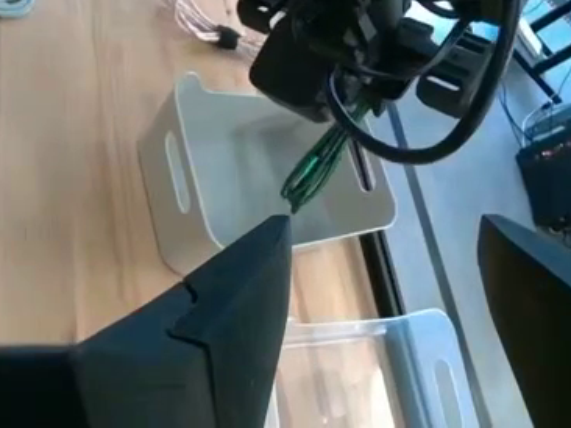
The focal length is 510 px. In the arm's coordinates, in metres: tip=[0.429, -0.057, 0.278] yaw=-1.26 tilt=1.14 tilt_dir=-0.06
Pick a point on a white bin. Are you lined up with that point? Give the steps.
White bin: pixel (222, 147)
Going straight down, the gripper lands at: (49, 417)
Error right in the image ≈ 0.068 m
Error up in the image ≈ 0.224 m
Image right, in the arm's axes = (cos(yaw), sin(yaw)) = (cos(-1.26), sin(-1.26)) = (0.306, -0.952)
Image up, in the arm's axes = (-sin(yaw), cos(yaw)) = (0.952, 0.306)
Move = error right · image right + error up · image up = 0.068 · (0.306, -0.952) + 0.224 · (0.952, 0.306) = (0.234, 0.004) m
Target = tip + move = (0.429, -0.057) + (0.234, 0.004) = (0.663, -0.053) m
Length of the move = √(0.234² + 0.004²) = 0.234 m
Lined up (within 0.02 m)? 0.234 ≥ 0.02, so no
